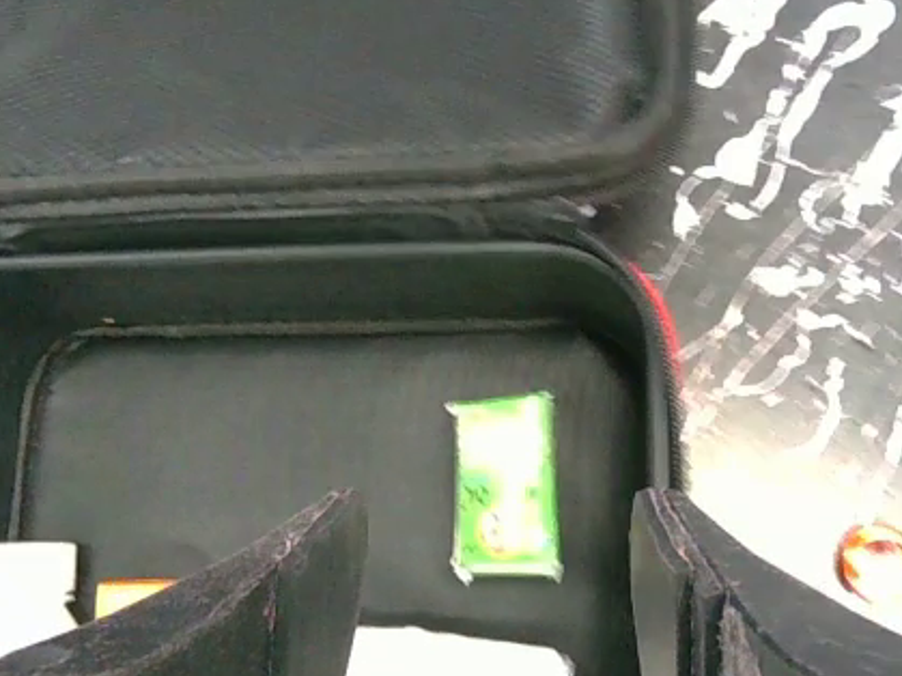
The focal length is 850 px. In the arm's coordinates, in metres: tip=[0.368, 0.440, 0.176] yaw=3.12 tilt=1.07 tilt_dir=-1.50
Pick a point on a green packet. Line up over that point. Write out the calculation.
Green packet: at (506, 534)
Where the gripper would land: (576, 533)
Gap right in the picture ≈ -0.020 m
Gap up in the picture ≈ -0.001 m
Picture right, in the arm's axes = (cos(yaw), sin(yaw)) = (cos(3.12), sin(3.12)) = (-1.000, 0.022)
Picture up, in the arm's axes = (-sin(yaw), cos(yaw)) = (-0.022, -1.000)
Move = gap right · picture right + gap up · picture up = -0.020 · (-1.000, 0.022) + (-0.001) · (-0.022, -1.000) = (0.020, 0.001) m
Goal = tip + move = (0.368, 0.440) + (0.020, 0.001) = (0.388, 0.441) m
Length of the move = √(0.020² + 0.001²) = 0.02002 m
Already lined up (within 0.02 m)? 0.02002 ≥ 0.02, so no
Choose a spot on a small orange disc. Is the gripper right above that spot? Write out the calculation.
Small orange disc: at (879, 562)
Where the gripper would land: (576, 533)
Gap right in the picture ≈ 0.103 m
Gap up in the picture ≈ -0.010 m
Picture right, in the arm's axes = (cos(yaw), sin(yaw)) = (cos(3.12), sin(3.12)) = (-1.000, 0.022)
Picture up, in the arm's axes = (-sin(yaw), cos(yaw)) = (-0.022, -1.000)
Move = gap right · picture right + gap up · picture up = 0.103 · (-1.000, 0.022) + (-0.010) · (-0.022, -1.000) = (-0.103, 0.012) m
Goal = tip + move = (0.368, 0.440) + (-0.103, 0.012) = (0.265, 0.452) m
Length of the move = √((-0.103)² + 0.012²) = 0.104 m
Lined up (within 0.02 m)? 0.104 ≥ 0.02, so no
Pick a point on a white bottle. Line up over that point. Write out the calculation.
White bottle: at (29, 578)
Where the gripper would land: (576, 533)
Gap right in the picture ≈ -0.182 m
Gap up in the picture ≈ -0.016 m
Picture right, in the arm's axes = (cos(yaw), sin(yaw)) = (cos(3.12), sin(3.12)) = (-1.000, 0.022)
Picture up, in the arm's axes = (-sin(yaw), cos(yaw)) = (-0.022, -1.000)
Move = gap right · picture right + gap up · picture up = -0.182 · (-1.000, 0.022) + (-0.016) · (-0.022, -1.000) = (0.182, 0.012) m
Goal = tip + move = (0.368, 0.440) + (0.182, 0.012) = (0.550, 0.452) m
Length of the move = √(0.182² + 0.012²) = 0.182 m
Already lined up (within 0.02 m)? 0.182 ≥ 0.02, so no
